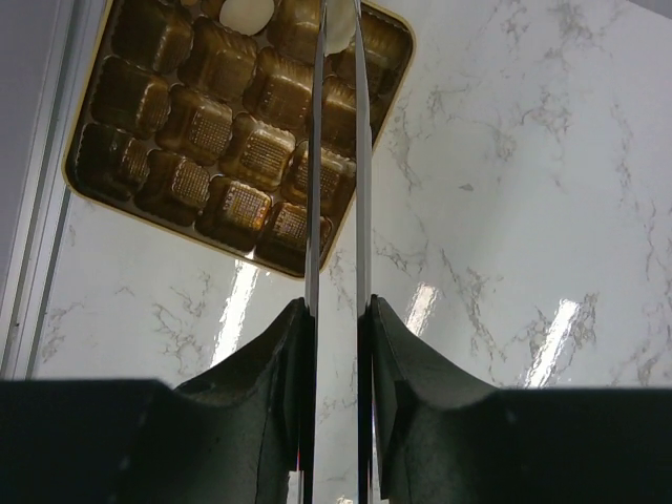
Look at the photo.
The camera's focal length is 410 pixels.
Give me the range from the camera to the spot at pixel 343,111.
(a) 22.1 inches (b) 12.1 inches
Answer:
b
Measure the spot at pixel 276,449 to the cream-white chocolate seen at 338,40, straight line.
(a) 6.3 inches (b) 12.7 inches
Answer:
a
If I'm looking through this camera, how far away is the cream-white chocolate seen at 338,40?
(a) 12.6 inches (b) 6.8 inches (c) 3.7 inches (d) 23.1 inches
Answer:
b
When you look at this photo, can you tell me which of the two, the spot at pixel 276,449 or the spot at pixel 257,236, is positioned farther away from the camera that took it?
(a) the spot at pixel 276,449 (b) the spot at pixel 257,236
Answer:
b
